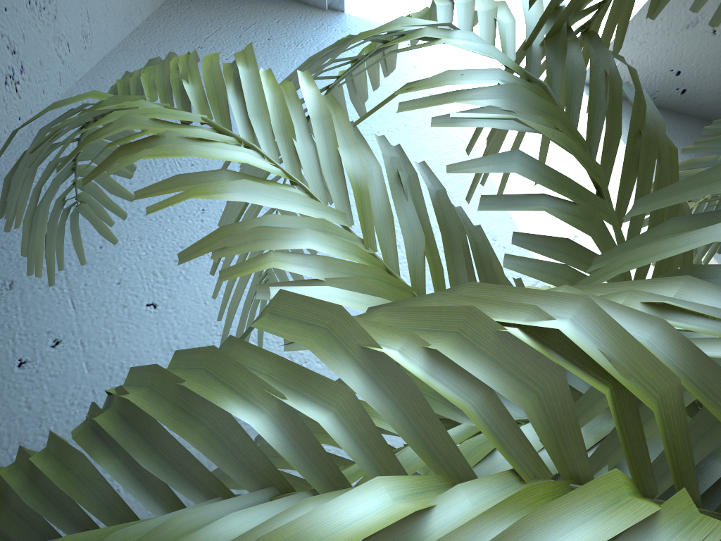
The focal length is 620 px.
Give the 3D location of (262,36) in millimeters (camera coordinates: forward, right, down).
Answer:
(1552, -242, -582)

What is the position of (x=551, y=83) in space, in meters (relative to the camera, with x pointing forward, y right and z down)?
(0.36, 0.11, -0.11)

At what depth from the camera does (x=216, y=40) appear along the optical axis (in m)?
1.50

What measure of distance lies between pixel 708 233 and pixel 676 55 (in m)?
1.49

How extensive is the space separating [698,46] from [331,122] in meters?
1.37

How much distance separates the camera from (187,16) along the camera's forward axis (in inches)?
60.9

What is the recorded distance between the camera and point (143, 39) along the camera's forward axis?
1.44 m

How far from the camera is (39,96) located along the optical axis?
3.86 feet

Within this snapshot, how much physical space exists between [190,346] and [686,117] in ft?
4.82

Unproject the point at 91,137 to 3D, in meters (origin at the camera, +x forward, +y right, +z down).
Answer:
(0.36, -0.15, -0.08)

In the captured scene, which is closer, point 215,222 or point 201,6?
point 215,222

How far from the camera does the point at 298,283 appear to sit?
0.32 metres

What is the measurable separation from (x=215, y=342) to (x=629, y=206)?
95 centimetres

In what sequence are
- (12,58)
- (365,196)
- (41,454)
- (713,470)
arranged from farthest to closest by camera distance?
(12,58) > (365,196) > (713,470) > (41,454)

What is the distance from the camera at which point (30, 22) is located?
3.57 feet

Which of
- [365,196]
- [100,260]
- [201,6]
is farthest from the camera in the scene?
[201,6]

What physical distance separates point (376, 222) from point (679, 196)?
163mm

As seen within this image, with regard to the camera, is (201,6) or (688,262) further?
(201,6)

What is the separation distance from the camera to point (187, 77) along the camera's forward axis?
38 cm

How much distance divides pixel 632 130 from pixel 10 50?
1066mm

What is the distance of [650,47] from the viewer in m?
1.46

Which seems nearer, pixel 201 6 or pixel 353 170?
pixel 353 170

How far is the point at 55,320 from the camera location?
907 millimetres
